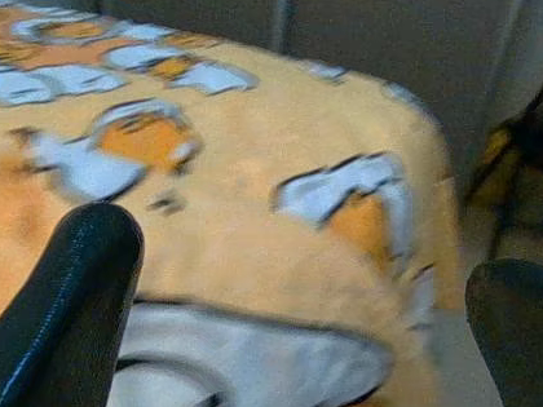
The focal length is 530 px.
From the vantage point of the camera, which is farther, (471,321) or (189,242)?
(189,242)

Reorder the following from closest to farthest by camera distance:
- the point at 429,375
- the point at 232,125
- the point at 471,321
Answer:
the point at 471,321 < the point at 429,375 < the point at 232,125

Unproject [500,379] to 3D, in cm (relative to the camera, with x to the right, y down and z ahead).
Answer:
(4.1, 3.1, 9.2)

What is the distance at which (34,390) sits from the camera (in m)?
0.059

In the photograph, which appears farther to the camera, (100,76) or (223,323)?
(100,76)

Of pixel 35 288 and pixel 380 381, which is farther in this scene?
pixel 380 381

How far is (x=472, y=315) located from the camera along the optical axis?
0.342 feet

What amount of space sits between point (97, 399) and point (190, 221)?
0.257 m

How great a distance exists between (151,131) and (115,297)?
0.451 meters

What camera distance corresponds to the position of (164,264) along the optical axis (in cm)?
29.9

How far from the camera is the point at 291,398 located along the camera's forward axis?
0.320 metres

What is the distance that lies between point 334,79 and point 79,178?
1.779 feet

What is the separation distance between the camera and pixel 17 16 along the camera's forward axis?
91.2 cm

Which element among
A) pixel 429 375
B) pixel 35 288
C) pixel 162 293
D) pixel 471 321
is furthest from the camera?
pixel 429 375

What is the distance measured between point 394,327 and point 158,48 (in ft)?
1.946

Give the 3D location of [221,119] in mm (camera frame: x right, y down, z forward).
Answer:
(-54, -90, 573)

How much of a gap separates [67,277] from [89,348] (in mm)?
11

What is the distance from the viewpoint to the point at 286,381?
31.8 centimetres

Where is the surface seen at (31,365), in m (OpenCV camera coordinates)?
(-0.028, 0.019, 0.060)

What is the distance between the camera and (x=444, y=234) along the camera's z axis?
85.2cm

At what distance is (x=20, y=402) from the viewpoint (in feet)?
0.187

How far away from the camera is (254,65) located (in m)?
0.785

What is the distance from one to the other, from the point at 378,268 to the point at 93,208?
0.420m
